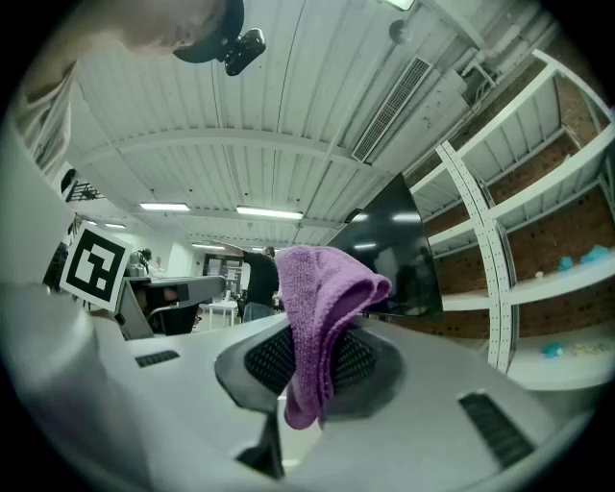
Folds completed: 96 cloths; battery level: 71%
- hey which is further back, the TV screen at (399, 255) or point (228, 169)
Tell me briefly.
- Probably point (228, 169).
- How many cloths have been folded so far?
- So far, 96 cloths have been folded.
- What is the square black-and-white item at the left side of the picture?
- A printed fiducial marker
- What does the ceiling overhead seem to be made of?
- White corrugated metal
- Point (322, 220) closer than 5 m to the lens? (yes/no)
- Yes.
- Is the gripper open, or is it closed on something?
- The gripper is closed on a purple cloth.
